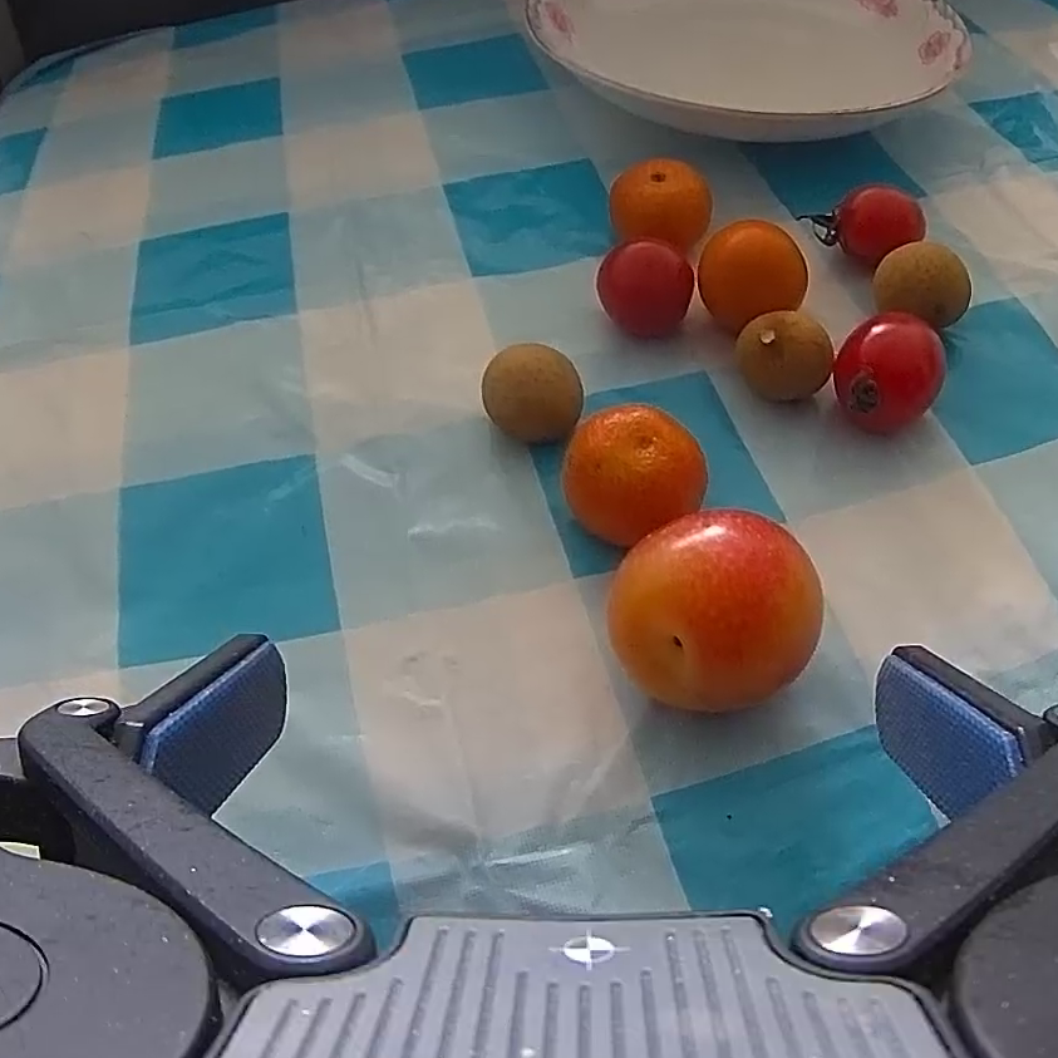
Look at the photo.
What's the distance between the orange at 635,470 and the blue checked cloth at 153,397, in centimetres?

13.9 cm

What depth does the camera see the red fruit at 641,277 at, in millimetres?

251 mm

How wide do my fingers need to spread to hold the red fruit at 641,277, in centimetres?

2.6 cm

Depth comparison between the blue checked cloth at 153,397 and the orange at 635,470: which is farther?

the blue checked cloth

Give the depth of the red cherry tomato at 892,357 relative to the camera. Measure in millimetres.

224 mm

